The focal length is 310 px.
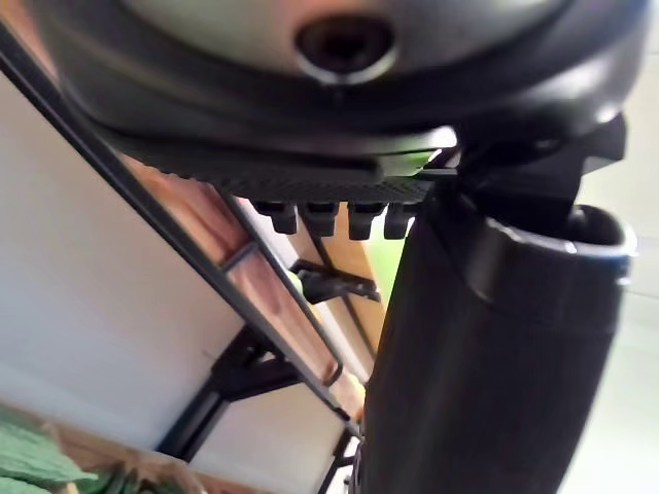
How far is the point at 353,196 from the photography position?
0.078 m

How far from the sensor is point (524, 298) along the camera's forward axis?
0.050 metres

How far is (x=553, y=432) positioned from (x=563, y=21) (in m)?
0.059

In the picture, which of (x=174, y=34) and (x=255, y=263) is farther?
(x=255, y=263)

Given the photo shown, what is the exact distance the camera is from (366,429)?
82 millimetres

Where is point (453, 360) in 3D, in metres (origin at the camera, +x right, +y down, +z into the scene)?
(0.020, 0.017, 0.056)

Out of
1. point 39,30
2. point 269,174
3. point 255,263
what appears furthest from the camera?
point 255,263

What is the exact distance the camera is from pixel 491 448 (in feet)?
0.178

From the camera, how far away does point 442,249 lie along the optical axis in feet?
0.198

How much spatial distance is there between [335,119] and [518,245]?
0.036 metres

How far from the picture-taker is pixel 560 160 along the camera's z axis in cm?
5.3

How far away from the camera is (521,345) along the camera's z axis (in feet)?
0.162

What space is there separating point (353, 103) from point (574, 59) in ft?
0.098

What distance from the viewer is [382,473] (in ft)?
0.237

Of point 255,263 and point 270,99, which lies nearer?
point 270,99

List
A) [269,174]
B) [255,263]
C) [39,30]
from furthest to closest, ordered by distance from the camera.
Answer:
[255,263] → [269,174] → [39,30]

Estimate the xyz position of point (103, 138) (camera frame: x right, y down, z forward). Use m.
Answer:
(-0.043, -0.022, 0.054)

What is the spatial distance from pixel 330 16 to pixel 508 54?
24 mm

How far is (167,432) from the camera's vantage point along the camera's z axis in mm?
830

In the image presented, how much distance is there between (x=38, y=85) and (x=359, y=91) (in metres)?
0.233

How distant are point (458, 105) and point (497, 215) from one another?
2.2cm

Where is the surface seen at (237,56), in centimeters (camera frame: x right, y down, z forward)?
(-1.5, -2.9, 4.3)
